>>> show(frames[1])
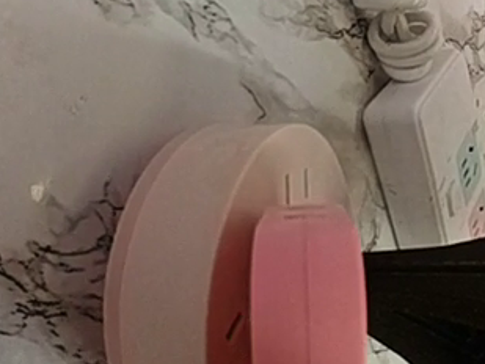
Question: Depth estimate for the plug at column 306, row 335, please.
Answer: 77 mm

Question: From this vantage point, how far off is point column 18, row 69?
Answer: 122 mm

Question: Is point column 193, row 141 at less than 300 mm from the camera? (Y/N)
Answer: Y

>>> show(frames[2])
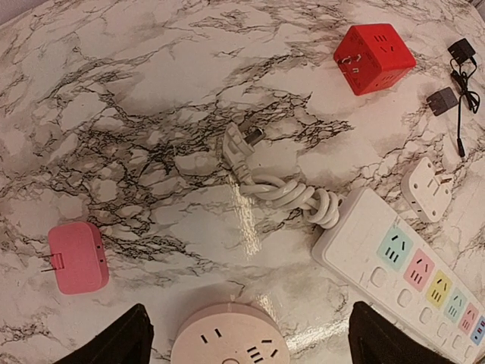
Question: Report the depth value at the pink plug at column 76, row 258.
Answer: 189 mm

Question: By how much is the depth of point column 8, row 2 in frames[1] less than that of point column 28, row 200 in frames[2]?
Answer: 88 mm

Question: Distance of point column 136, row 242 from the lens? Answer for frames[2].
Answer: 213 mm

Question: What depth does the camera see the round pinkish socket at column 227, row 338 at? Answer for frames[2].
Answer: 180 mm

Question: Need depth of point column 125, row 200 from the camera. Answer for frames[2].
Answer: 218 mm

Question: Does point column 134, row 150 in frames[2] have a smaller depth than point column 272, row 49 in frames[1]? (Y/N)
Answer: N

